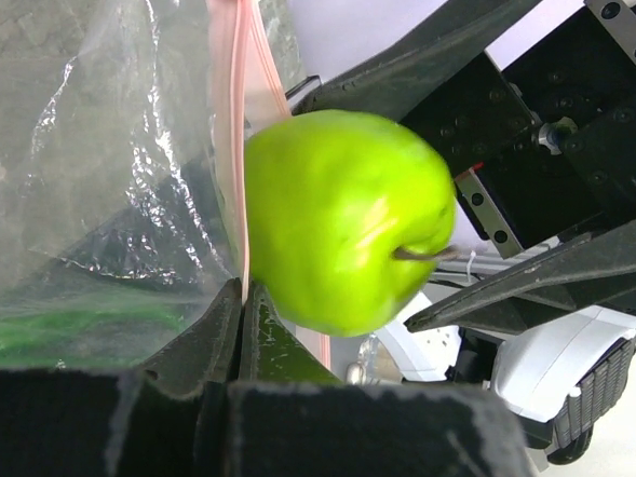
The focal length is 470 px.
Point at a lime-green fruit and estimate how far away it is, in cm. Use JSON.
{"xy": [348, 179], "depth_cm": 13.6}
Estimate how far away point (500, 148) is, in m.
0.183
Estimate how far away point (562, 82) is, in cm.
18.6
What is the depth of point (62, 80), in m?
0.351
